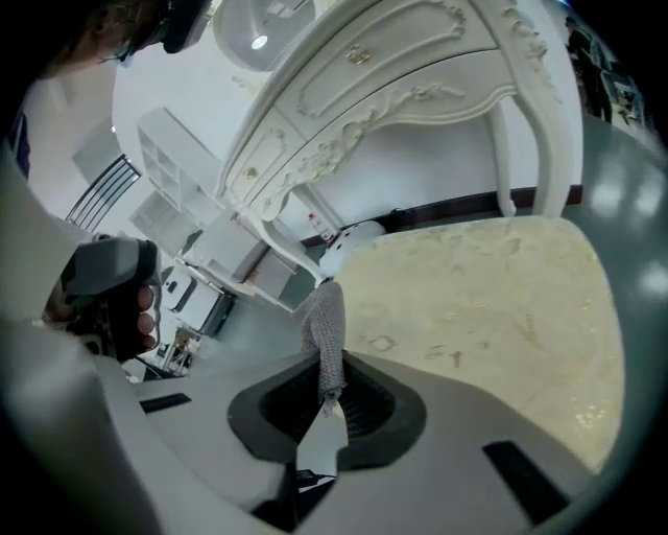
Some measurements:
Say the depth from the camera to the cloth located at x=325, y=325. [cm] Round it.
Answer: 11
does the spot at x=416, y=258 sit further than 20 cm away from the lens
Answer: no
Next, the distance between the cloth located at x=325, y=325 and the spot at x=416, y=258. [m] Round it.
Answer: 0.13
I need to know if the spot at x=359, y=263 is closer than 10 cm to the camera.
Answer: no
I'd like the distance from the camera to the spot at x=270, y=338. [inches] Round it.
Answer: 44
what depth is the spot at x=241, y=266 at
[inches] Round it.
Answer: 34
